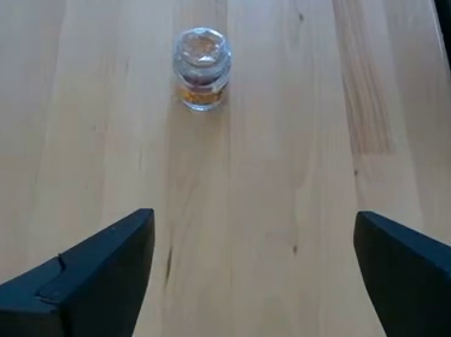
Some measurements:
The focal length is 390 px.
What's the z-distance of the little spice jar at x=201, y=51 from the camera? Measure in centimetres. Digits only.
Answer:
26.2
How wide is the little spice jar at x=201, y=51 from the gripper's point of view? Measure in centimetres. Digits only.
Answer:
3.8
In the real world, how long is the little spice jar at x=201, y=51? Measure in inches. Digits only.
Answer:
2.5
